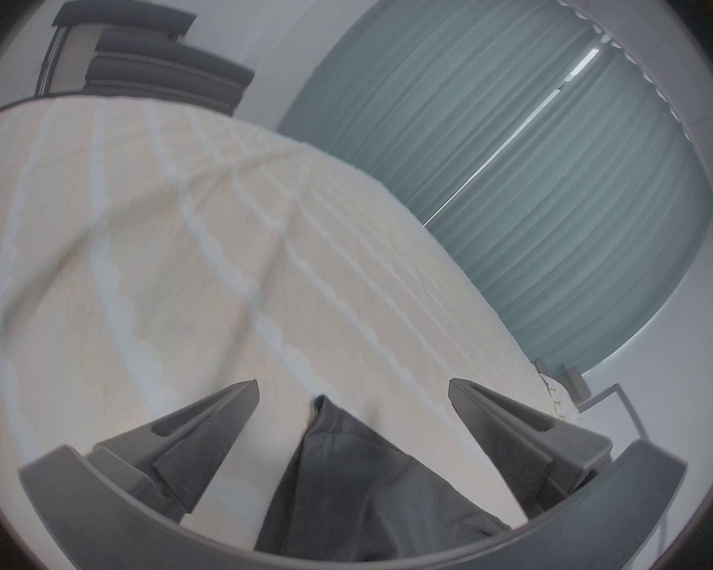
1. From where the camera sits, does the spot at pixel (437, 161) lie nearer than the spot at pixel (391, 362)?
No.
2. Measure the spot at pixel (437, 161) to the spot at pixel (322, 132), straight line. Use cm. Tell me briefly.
Straight line: 95.7 cm.
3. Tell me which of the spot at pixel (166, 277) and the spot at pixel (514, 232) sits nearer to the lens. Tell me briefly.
the spot at pixel (166, 277)
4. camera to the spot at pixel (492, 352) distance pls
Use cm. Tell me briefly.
Approximately 46.1 cm.
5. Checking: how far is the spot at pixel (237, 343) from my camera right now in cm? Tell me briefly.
About 10.5 cm.
